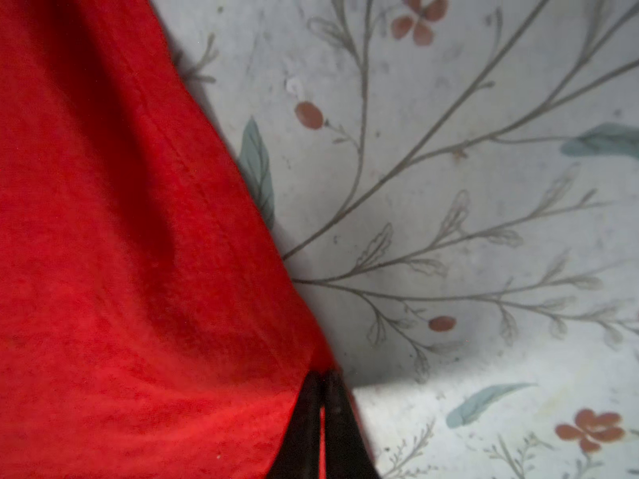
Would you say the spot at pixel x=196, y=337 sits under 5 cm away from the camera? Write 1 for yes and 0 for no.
0
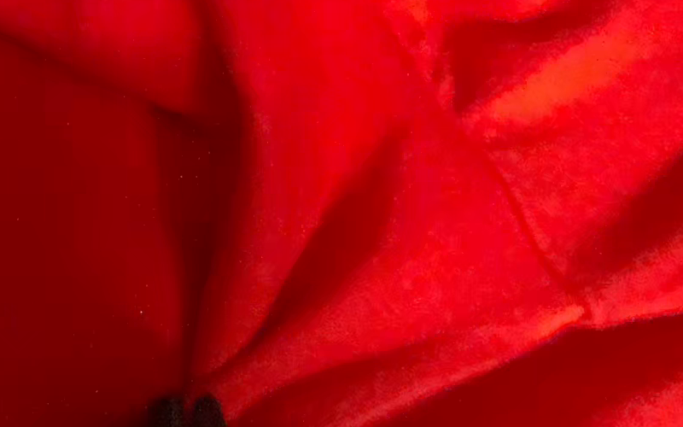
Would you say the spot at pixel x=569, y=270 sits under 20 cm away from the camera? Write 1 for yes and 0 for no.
1
